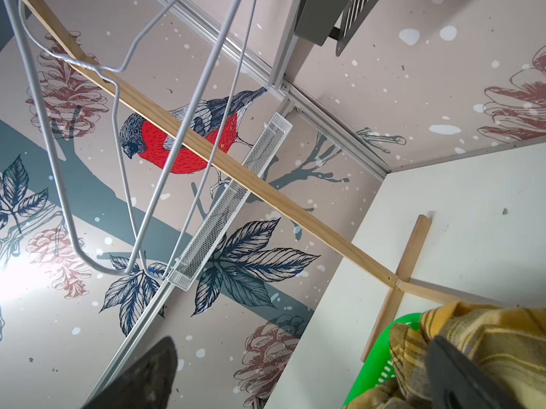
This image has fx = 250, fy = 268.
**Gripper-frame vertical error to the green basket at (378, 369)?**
Down 214 mm

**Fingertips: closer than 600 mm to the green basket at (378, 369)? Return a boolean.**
True

